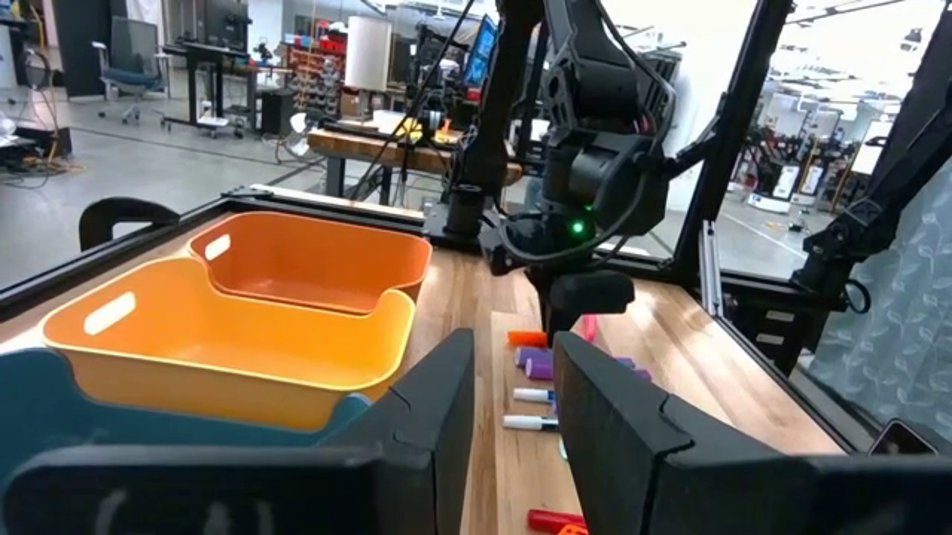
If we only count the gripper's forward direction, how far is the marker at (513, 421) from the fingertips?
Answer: 24 cm
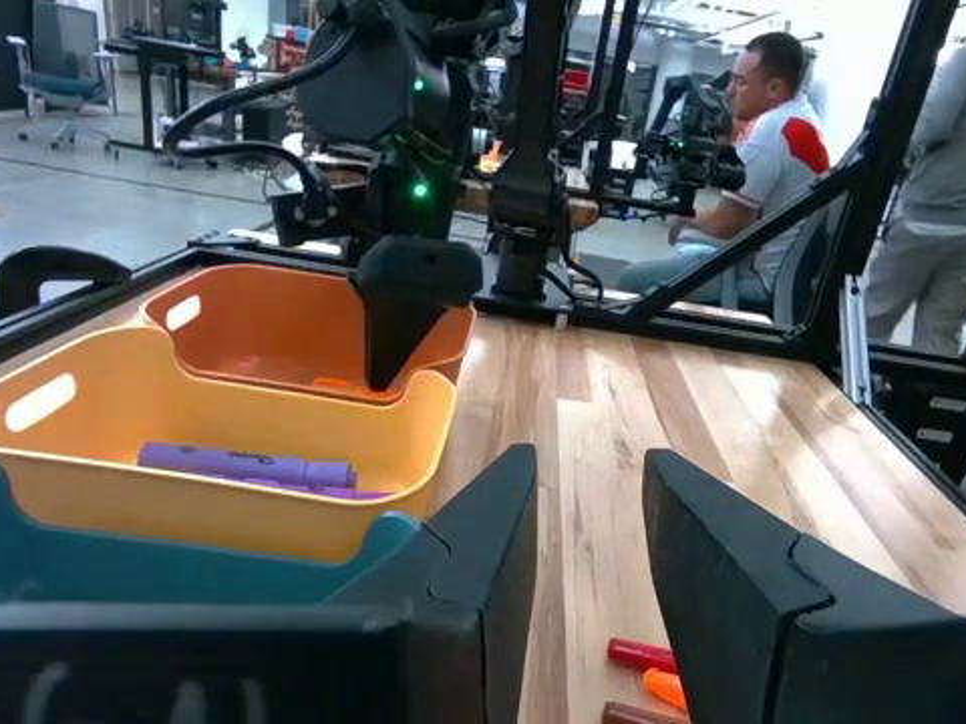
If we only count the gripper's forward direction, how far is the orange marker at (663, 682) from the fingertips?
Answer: 14 cm
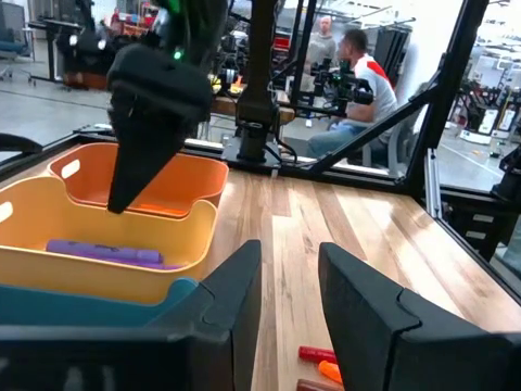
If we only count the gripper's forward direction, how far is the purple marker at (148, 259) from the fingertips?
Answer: 23 cm
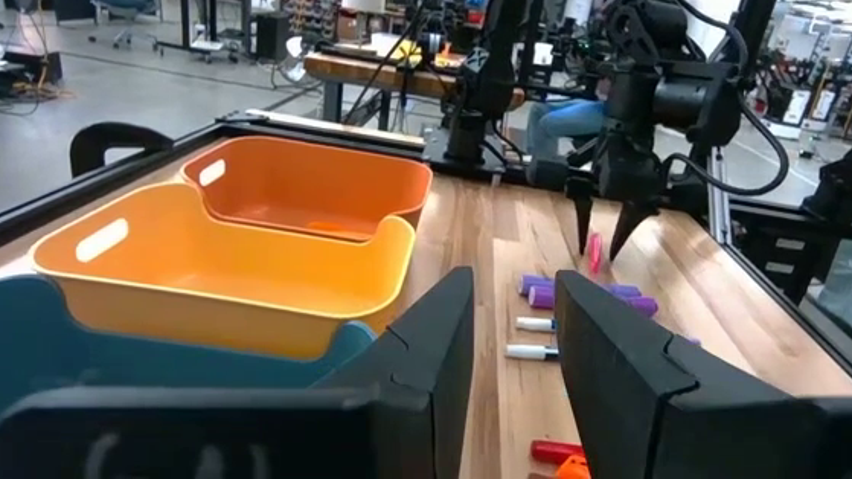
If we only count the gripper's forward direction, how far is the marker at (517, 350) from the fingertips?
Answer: 24 cm
